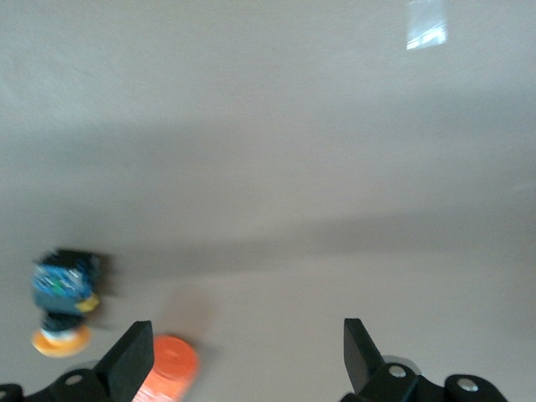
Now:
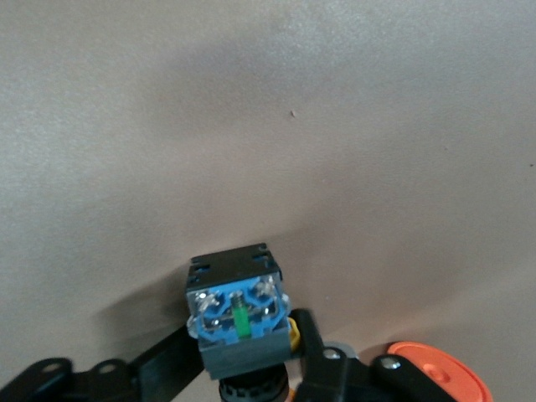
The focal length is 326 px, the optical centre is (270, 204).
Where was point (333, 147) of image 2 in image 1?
[146, 227]
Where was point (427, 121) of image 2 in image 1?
[202, 229]
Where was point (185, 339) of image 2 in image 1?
on the gripper
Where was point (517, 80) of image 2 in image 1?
[260, 225]
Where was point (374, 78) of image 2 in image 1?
[174, 201]
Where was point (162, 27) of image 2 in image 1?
[71, 153]
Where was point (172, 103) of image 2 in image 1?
[69, 185]
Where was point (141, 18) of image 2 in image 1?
[62, 147]
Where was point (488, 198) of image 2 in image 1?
[237, 279]
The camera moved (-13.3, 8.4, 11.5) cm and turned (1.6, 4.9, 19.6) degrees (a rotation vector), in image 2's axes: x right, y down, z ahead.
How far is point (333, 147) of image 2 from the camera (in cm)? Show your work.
Match in image 1: (146, 227)
Lens distortion: small
With the camera's turn undone = (146, 227) rotated by (-1.6, -4.9, -19.6) degrees = (130, 284)
Parallax in x = 130 - 333 = -203 px
Pixels from centre = 130 - 270 = -140 px
Depth = (focal length * move right - pixels from centre * move ahead) / parallax = (326 * (-13.3) - (-140) * 11.5) / (-203) = (-4335.8 - (-1610)) / (-203) = -2725.8 / (-203) = 13.4 cm
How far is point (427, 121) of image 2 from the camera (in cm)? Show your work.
Match in image 1: (202, 229)
Lens distortion: small
With the camera's turn undone = (202, 229) rotated by (-1.6, -4.9, -19.6) degrees = (187, 265)
Parallax in x = 187 - 427 = -240 px
Pixels from centre = 187 - 270 = -83 px
Depth = (focal length * move right - pixels from centre * move ahead) / parallax = (326 * (-13.3) - (-83) * 11.5) / (-240) = (-4335.8 - (-954.5)) / (-240) = -3381.3 / (-240) = 14.1 cm
